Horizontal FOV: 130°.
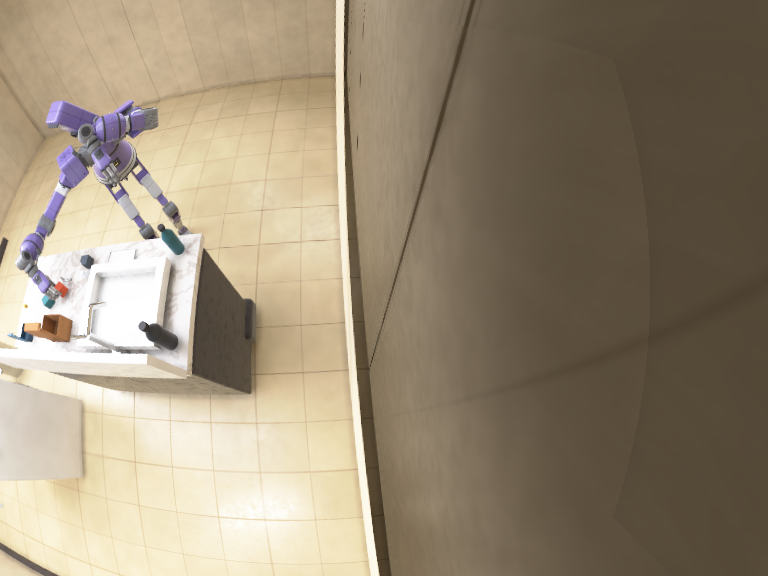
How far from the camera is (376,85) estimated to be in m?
0.887

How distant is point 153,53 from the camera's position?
91.26 inches

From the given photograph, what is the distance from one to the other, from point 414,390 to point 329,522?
5.129ft

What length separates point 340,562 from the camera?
1510mm

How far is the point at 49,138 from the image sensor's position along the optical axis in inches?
103.48

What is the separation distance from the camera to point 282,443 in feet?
5.810

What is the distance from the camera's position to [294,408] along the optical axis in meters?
1.860

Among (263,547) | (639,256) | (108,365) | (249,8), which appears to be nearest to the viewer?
(639,256)

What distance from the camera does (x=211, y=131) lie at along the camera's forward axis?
2.676m

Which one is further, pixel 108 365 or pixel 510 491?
pixel 108 365

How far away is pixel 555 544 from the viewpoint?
0.517 ft

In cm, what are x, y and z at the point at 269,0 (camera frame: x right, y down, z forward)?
(-104.3, -262.0, 217.7)

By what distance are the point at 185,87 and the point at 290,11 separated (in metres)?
1.464

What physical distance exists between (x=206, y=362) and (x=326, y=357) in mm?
848

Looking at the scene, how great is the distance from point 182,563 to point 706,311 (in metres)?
2.552

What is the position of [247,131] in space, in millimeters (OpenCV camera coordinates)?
(-1244, -1426, 2692)

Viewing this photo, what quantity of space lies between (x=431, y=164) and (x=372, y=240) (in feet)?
2.842

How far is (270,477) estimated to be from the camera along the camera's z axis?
168.2 cm

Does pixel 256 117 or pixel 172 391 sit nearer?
pixel 172 391

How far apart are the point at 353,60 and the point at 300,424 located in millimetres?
2368

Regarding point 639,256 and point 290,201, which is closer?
point 639,256

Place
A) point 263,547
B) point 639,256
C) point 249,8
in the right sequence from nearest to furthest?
1. point 639,256
2. point 263,547
3. point 249,8

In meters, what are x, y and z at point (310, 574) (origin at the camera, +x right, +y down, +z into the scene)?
(-0.432, 1.684, 1.458)
